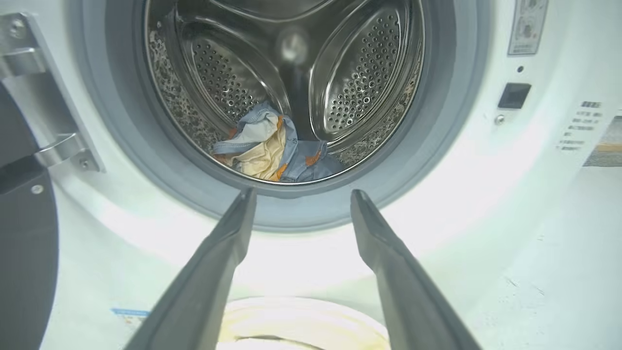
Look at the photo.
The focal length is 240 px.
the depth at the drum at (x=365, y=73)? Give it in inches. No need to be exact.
The depth is 21in.
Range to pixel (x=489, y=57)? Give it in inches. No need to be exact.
I'd estimate 7in.
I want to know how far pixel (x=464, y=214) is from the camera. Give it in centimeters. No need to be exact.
26cm.
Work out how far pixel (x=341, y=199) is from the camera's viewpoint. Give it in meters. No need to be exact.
0.29m.
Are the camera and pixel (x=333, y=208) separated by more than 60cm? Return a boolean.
false
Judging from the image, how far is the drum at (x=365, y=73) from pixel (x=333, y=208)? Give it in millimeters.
Approximately 364mm.
